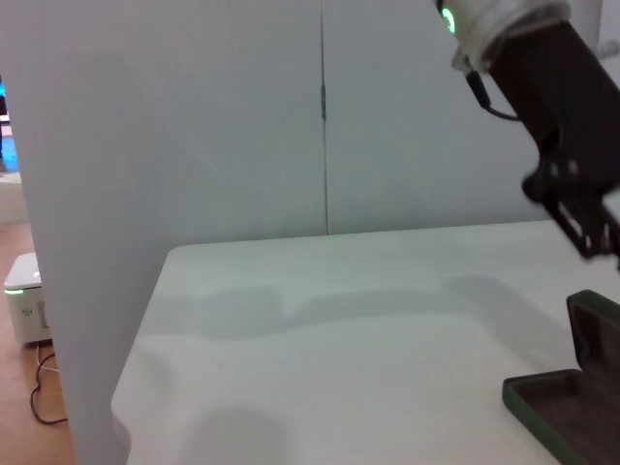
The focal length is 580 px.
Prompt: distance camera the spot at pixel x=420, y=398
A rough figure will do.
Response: I'd estimate 433mm.

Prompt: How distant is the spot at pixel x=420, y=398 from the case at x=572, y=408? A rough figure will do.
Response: Straight line: 102mm.

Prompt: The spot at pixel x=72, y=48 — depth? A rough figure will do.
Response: Close to 690mm.

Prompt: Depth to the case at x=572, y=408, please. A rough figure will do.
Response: The camera is 409mm from the case at x=572, y=408.

